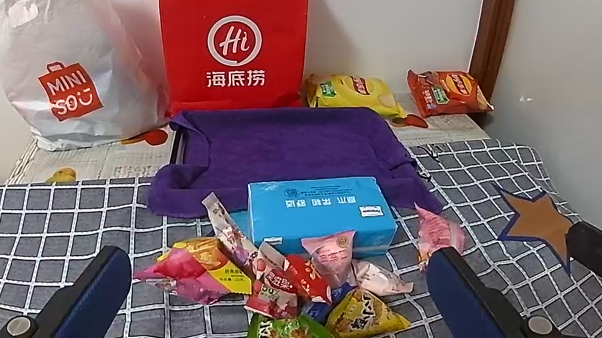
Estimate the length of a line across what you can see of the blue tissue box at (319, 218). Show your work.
Actual size ~ 15.7 cm
Edges: (249, 221), (394, 216)
Size in pixels = sqrt((394 - 249)**2 + (221 - 216)**2) = 145 px
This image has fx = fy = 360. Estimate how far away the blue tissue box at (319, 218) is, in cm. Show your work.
Depth = focal length * actual size / size in pixels = 360 * 15.7 / 145 = 39.0 cm
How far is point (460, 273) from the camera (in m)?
0.09
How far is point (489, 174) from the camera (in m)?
0.52
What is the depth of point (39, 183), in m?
0.43
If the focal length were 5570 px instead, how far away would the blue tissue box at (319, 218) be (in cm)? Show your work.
Depth = focal length * actual size / size in pixels = 5570 * 15.7 / 145 = 603.1 cm
